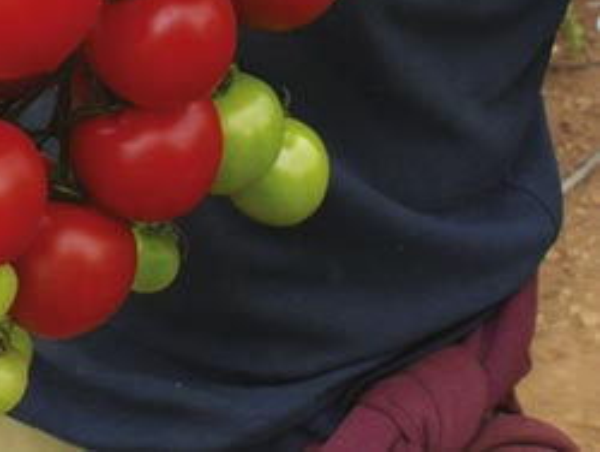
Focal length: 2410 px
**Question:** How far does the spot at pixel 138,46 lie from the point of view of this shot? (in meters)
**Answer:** Approximately 0.729 meters.

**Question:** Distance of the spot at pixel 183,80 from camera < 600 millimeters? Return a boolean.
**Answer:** False

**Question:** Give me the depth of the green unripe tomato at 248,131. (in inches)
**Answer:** Somewhere near 31.5 inches.

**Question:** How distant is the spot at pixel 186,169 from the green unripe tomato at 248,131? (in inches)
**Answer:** It's about 2.0 inches.

